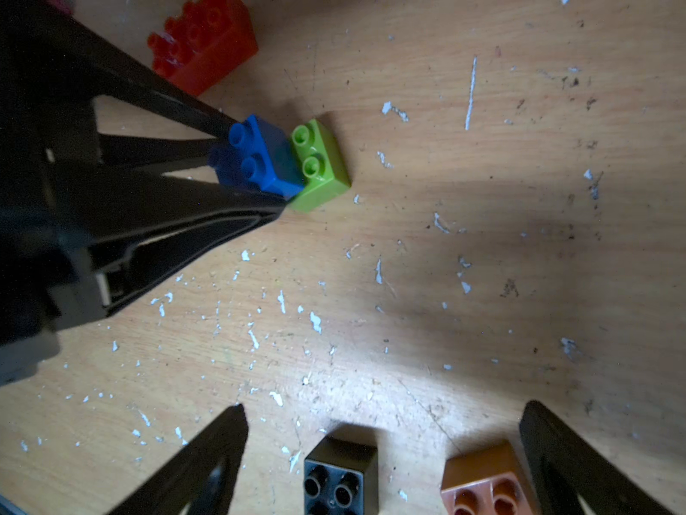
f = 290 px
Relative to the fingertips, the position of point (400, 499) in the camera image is lower.
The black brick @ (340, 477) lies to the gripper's left.
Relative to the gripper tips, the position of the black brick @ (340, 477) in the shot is lower.
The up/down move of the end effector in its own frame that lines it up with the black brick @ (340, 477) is 6 cm down.
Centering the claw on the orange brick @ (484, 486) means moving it 4 cm to the right and 4 cm down.
